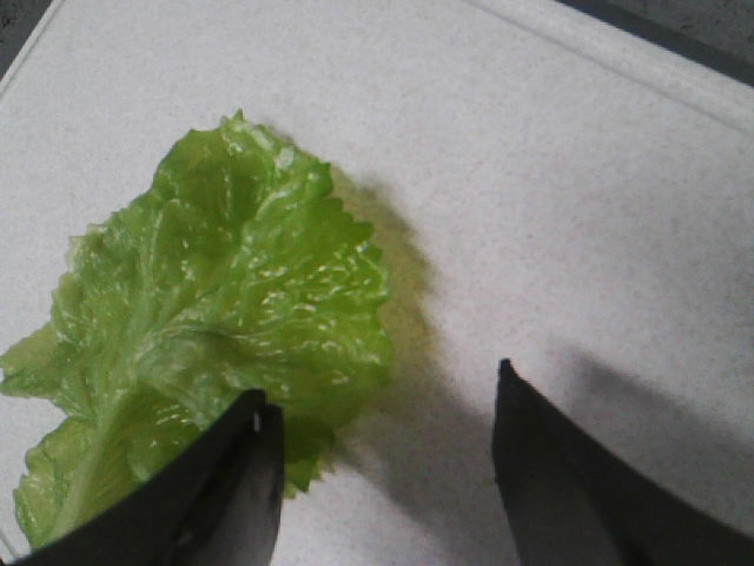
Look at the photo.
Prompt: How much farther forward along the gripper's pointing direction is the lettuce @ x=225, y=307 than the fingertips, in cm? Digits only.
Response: 3.6

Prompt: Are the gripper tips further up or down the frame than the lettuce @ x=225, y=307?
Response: down

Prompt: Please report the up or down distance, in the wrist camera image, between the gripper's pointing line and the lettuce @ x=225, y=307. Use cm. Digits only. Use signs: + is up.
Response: 1.0

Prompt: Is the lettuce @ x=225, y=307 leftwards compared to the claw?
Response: yes

